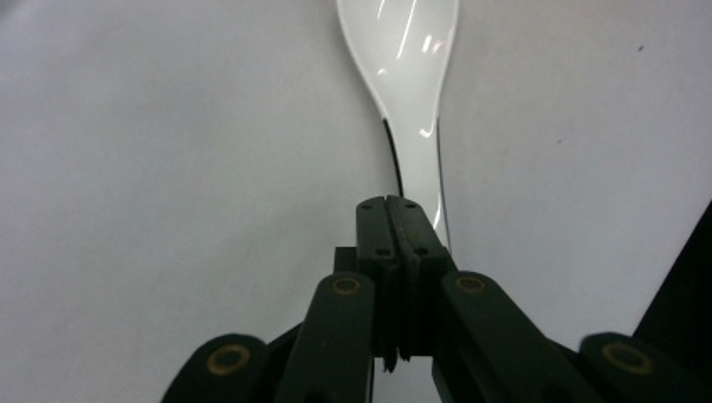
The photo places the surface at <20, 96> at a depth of 4.6 inches.
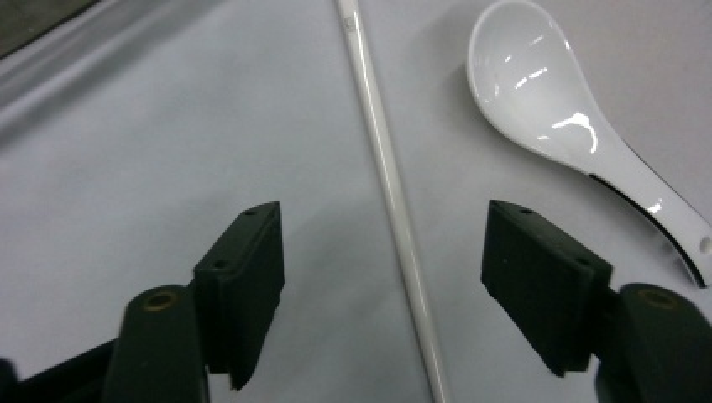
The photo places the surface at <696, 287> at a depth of 5.6 inches.
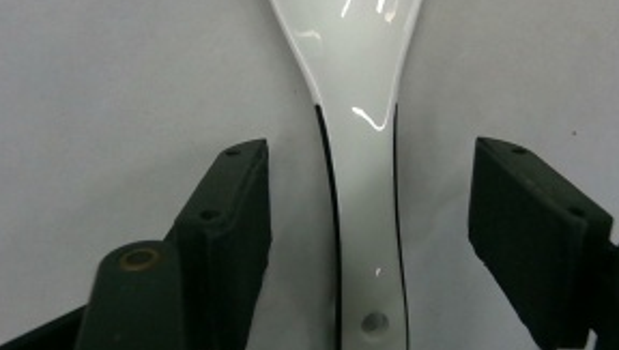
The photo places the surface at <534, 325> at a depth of 3.0 inches.
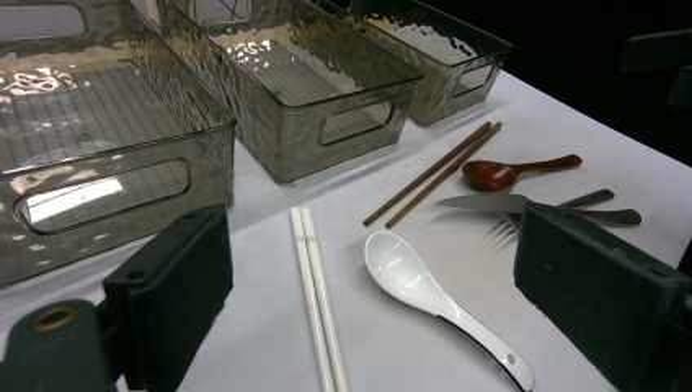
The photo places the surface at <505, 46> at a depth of 17.5 inches.
